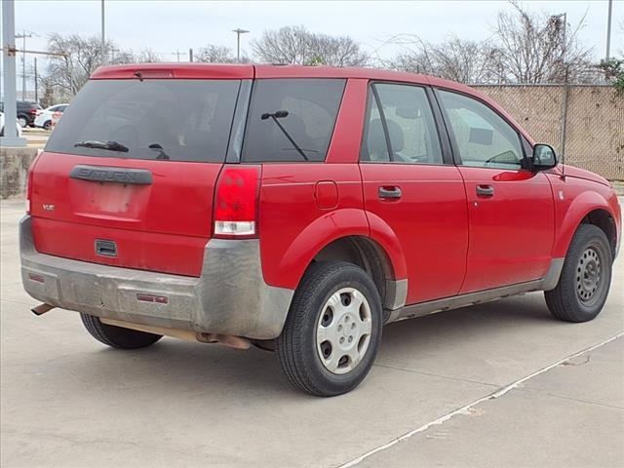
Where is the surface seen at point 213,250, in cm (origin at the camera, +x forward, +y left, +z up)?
(426, 48, -8)

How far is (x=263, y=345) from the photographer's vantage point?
4.74m

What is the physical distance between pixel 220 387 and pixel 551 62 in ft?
72.0

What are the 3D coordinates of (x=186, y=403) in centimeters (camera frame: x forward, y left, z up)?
(477, 68, -92)

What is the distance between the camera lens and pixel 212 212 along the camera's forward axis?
430cm

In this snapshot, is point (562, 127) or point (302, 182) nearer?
point (302, 182)

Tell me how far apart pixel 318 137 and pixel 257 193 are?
65cm

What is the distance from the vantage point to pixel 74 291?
4.66 meters

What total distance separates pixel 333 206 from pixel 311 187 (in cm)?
19

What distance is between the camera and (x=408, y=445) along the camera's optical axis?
412cm

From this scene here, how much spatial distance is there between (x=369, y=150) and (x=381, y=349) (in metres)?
1.51

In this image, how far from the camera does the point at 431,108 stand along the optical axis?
18.4 ft

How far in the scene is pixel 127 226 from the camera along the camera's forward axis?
455 cm

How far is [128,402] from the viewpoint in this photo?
189 inches

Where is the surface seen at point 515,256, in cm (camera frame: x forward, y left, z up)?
(599, -139, -16)

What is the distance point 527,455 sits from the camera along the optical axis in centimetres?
401

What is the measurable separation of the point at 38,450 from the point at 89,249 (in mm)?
1114

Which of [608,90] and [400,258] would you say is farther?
[608,90]

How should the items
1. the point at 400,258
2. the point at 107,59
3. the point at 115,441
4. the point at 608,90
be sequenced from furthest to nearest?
1. the point at 107,59
2. the point at 608,90
3. the point at 400,258
4. the point at 115,441

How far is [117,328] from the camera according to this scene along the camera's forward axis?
5.68 metres

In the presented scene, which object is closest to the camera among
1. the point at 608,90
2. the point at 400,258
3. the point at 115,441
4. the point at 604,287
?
the point at 115,441

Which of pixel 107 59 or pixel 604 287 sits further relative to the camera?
pixel 107 59

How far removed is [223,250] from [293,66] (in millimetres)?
1211
